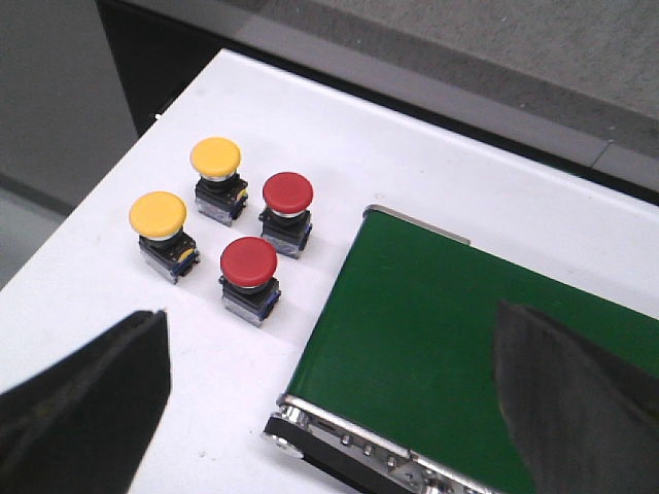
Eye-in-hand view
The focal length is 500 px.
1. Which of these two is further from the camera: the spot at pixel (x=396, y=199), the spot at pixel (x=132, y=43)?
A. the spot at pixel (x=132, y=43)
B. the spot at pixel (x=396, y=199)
A. the spot at pixel (x=132, y=43)
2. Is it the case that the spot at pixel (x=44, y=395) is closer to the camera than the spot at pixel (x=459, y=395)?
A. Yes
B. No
A. Yes
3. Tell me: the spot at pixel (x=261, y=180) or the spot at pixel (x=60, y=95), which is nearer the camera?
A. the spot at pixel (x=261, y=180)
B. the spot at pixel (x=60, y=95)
A. the spot at pixel (x=261, y=180)
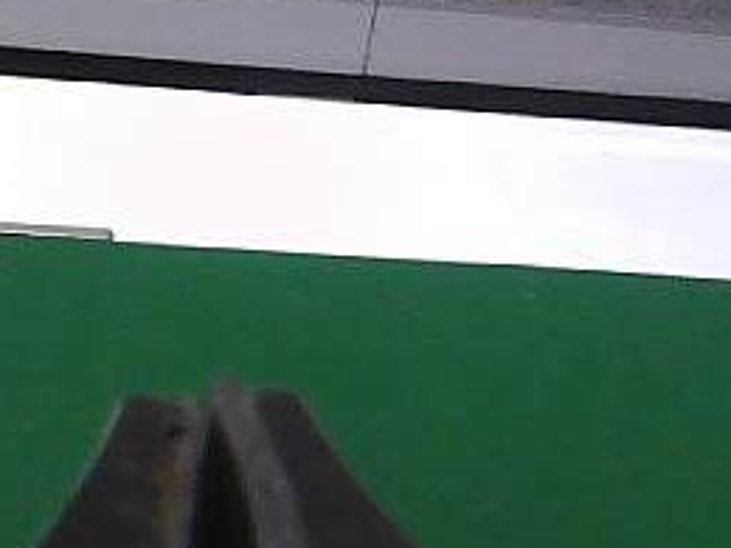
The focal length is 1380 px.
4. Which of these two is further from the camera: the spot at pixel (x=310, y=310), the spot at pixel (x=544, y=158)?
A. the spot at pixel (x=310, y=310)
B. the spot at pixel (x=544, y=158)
B. the spot at pixel (x=544, y=158)
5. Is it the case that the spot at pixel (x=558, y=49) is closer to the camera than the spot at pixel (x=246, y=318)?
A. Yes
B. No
B. No
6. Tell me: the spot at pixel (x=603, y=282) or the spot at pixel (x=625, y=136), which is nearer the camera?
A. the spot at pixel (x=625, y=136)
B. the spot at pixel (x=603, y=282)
B. the spot at pixel (x=603, y=282)
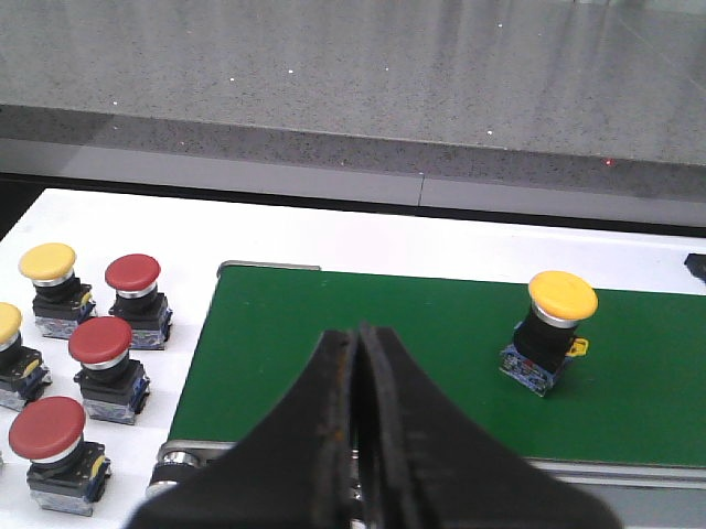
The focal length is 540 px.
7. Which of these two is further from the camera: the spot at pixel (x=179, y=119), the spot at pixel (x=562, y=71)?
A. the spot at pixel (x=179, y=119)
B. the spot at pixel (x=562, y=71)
B. the spot at pixel (x=562, y=71)
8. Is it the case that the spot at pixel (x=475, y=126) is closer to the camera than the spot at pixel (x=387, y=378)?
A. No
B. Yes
A. No
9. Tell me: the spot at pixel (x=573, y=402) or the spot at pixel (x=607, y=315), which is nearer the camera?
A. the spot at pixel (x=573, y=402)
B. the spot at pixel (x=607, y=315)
A. the spot at pixel (x=573, y=402)
